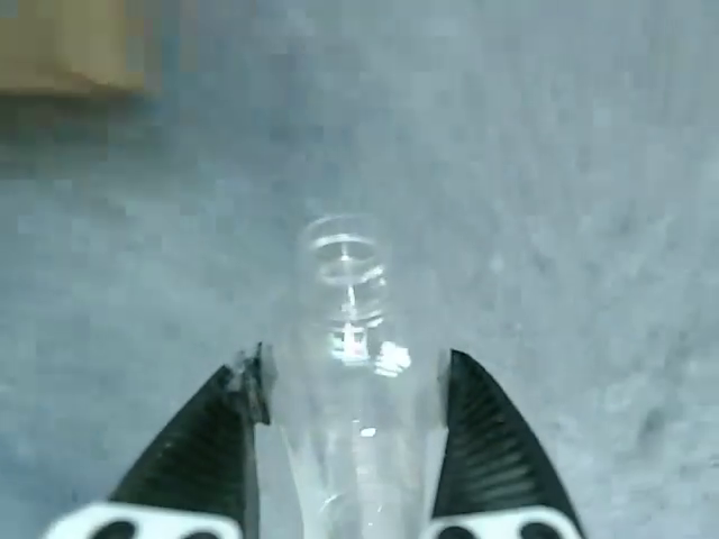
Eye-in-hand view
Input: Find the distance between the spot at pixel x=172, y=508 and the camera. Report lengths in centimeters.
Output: The camera is 7.7 cm from the spot at pixel x=172, y=508.
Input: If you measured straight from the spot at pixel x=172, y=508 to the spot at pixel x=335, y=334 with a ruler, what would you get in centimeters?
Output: roughly 11.5 cm
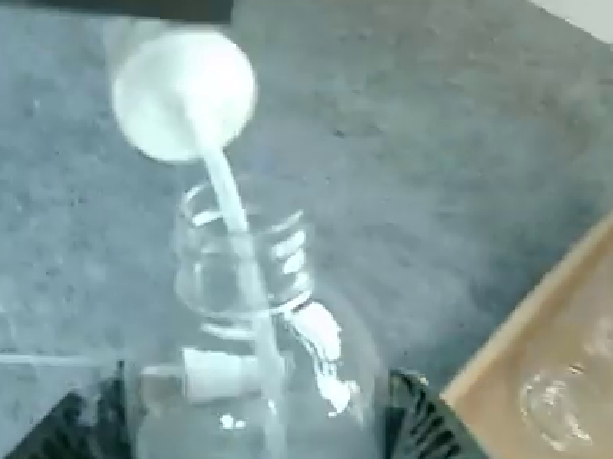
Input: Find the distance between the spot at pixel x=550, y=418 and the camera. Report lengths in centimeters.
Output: The camera is 27.6 cm from the spot at pixel x=550, y=418.
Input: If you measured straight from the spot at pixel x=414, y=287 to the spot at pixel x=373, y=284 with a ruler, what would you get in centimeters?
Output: roughly 1.8 cm
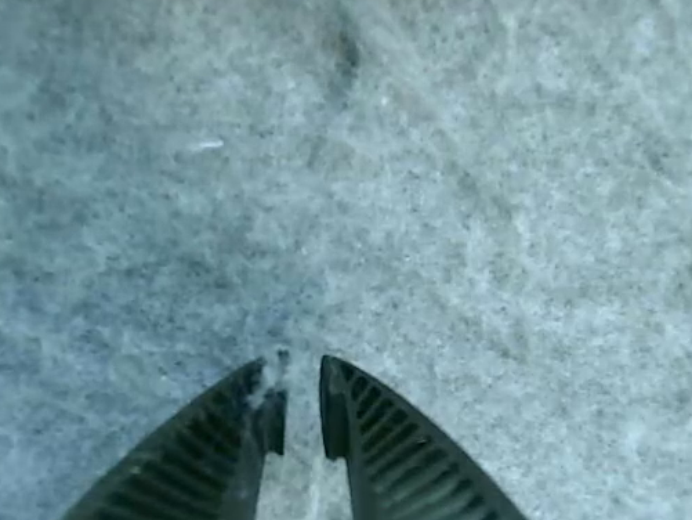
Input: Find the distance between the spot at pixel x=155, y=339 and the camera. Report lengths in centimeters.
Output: The camera is 12.7 cm from the spot at pixel x=155, y=339.
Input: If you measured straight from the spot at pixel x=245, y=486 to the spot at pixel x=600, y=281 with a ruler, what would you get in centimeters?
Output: roughly 9.1 cm
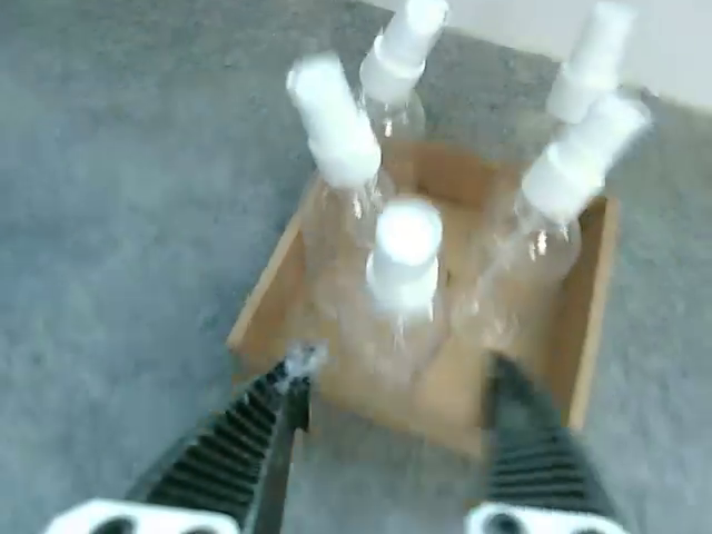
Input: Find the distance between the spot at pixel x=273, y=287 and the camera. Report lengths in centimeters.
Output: The camera is 23.6 cm from the spot at pixel x=273, y=287.
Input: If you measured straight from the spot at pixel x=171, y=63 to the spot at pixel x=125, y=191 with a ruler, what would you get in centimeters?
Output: roughly 11.7 cm
